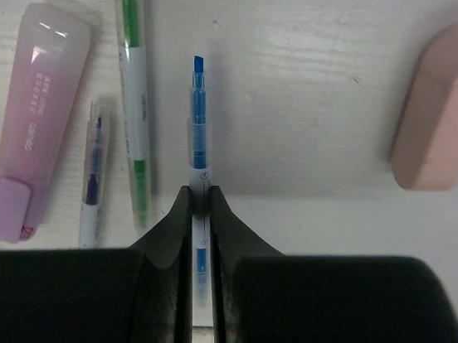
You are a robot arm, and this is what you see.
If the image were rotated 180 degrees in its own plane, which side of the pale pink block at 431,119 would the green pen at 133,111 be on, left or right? right
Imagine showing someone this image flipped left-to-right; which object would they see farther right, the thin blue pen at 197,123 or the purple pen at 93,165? the purple pen
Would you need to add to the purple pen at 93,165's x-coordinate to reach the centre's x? yes
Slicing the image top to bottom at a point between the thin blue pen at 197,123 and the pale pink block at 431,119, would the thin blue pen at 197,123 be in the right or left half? left
